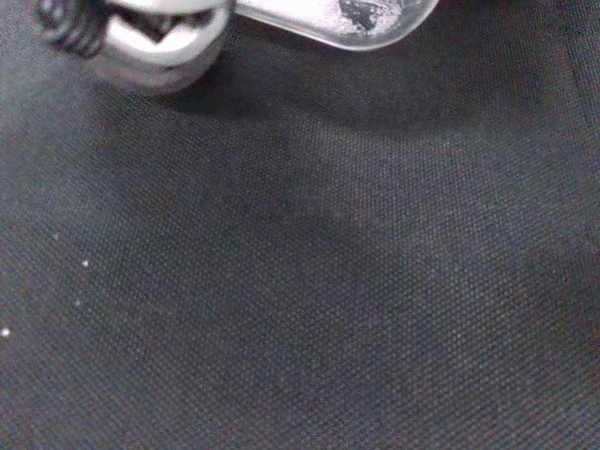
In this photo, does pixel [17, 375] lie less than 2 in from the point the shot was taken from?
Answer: no
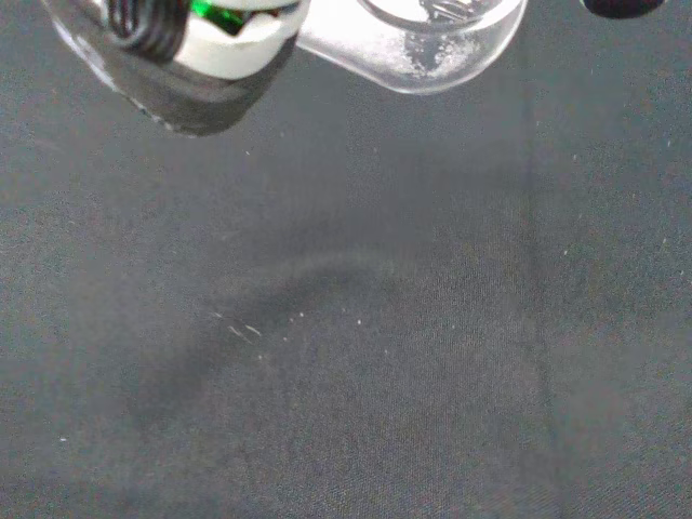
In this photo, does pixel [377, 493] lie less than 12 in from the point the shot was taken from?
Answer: yes
